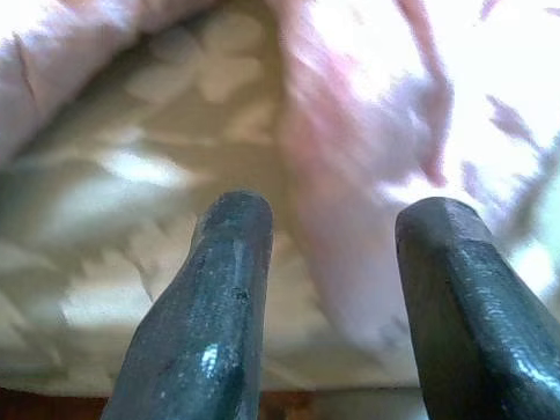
> Can you estimate how far pixel (409, 294) is from pixel (124, 221)?
A) 108 mm
B) 61 mm
C) 34 mm
A
> Which is the more faraway one, pixel (308, 30) or pixel (341, 376)?
A) pixel (308, 30)
B) pixel (341, 376)
B
> Could you estimate how much farther pixel (124, 221) is from the camera than pixel (409, 294)?
A) 33 mm
B) 70 mm
B
> What is the Euclidean distance between pixel (406, 63) and pixel (57, 284)?
A) 1223 mm
B) 293 mm
C) 599 mm
D) 144 mm
D
> How far from the camera would you say pixel (368, 95) is?
A) 330 mm
B) 597 mm
C) 101 mm
D) 183 mm
C
> Please determine how far apart pixel (368, 95) and pixel (341, 376) are.
A) 632 mm
B) 219 mm
C) 129 mm
D) 372 mm
C
> Tell me if pixel (406, 63) is farther away than pixel (57, 284).
A) Yes
B) No
B
